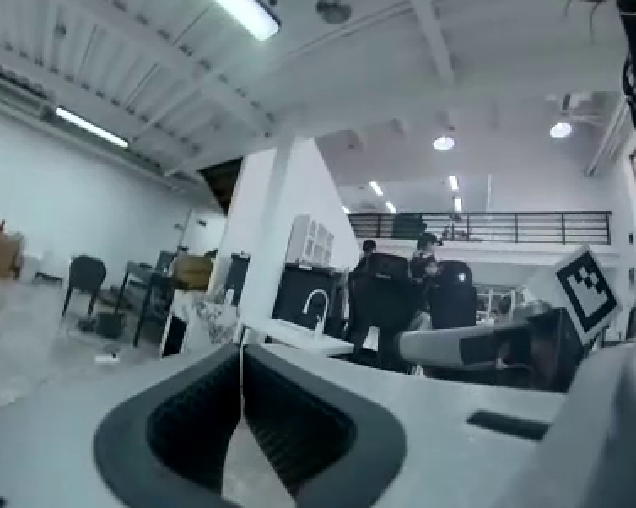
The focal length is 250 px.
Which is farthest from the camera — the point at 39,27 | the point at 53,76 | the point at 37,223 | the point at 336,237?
the point at 336,237

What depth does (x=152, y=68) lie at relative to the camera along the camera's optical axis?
1822 millimetres

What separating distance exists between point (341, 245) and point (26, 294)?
5.371 metres

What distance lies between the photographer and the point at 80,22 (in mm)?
1062

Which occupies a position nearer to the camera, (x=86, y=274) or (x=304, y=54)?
(x=304, y=54)

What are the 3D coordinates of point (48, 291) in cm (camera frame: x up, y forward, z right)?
(-70.1, 233.3, -375.7)

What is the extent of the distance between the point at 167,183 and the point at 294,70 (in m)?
3.497

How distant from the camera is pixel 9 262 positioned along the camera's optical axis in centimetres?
188.8

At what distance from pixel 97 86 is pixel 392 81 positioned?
3431 mm

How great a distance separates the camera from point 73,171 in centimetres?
279.0

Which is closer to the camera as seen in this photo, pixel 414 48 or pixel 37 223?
pixel 414 48

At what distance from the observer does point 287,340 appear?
158.9cm

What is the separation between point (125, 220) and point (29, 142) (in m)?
2.236

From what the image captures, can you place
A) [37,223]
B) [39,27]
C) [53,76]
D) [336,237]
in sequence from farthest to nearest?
1. [336,237]
2. [37,223]
3. [53,76]
4. [39,27]

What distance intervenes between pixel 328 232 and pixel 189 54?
11.432ft

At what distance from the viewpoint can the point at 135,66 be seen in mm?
1758

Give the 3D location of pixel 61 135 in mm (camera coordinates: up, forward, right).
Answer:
(1813, 2340, -3854)

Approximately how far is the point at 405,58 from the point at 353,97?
61.1cm

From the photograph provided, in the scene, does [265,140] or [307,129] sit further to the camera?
[265,140]

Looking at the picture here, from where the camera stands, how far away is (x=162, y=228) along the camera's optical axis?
4514 mm

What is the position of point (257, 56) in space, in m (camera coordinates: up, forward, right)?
(1.713, 1.791, -0.422)

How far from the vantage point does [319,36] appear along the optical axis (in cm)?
158.5

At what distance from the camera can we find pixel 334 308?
7.424 ft
